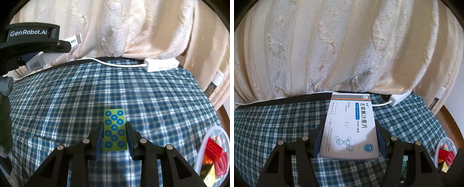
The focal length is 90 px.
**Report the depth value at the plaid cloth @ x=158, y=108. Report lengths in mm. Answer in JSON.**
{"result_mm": 190}

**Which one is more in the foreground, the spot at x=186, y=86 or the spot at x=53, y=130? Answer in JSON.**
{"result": "spot at x=53, y=130"}

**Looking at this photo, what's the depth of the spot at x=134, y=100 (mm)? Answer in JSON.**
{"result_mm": 205}

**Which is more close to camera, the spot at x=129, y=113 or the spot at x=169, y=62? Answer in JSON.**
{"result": "spot at x=129, y=113"}

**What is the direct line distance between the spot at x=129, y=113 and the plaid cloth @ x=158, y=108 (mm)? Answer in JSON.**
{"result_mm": 71}

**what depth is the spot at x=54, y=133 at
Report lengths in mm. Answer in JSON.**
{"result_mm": 147}

